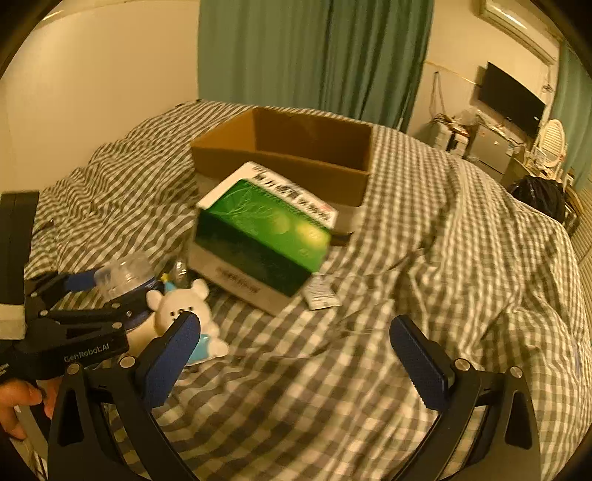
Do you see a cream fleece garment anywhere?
nope
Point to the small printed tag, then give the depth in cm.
320,294, 21.4 centimeters
